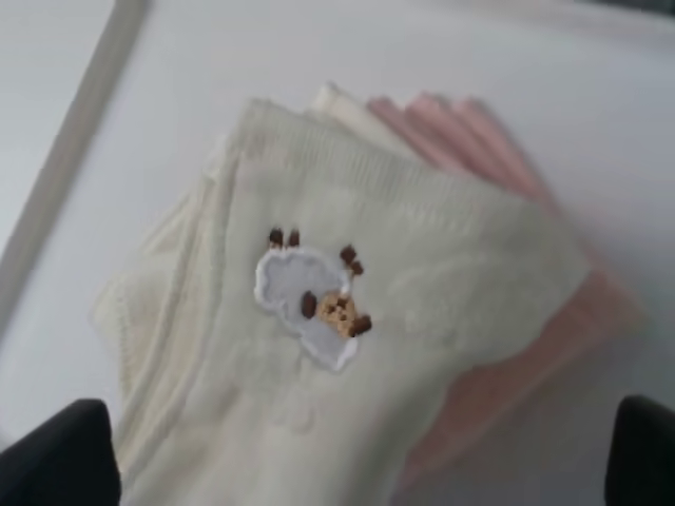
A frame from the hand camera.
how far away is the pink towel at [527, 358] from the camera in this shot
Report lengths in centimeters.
22.7

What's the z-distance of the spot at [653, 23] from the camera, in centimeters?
23.2

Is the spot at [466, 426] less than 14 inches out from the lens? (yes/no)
yes

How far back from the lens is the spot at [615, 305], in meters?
0.221

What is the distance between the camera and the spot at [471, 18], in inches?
10.1

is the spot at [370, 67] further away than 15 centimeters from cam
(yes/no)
yes

